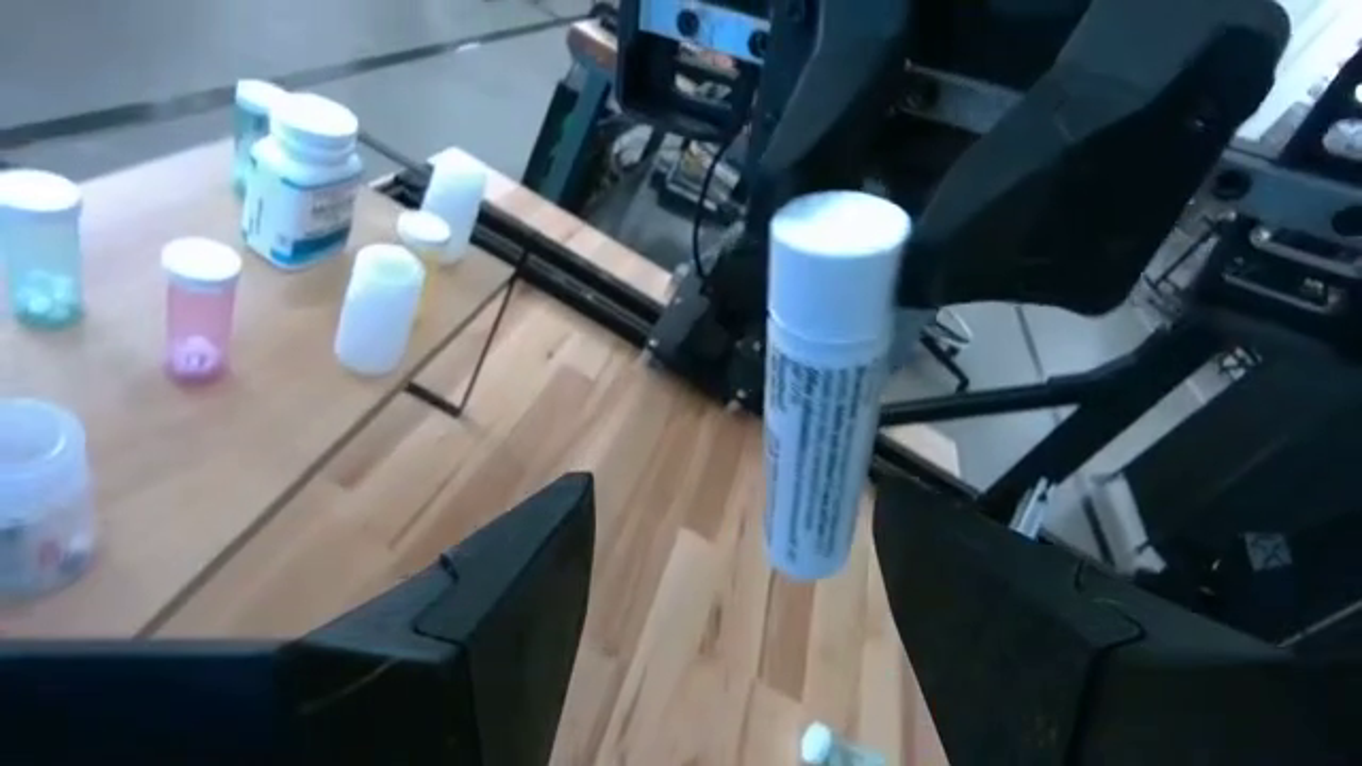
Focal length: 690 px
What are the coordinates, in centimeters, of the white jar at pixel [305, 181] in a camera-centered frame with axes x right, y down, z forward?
(-19.6, -10.7, 35.3)

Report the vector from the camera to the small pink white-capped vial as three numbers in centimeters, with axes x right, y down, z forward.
(-19.5, -5.0, 27.5)

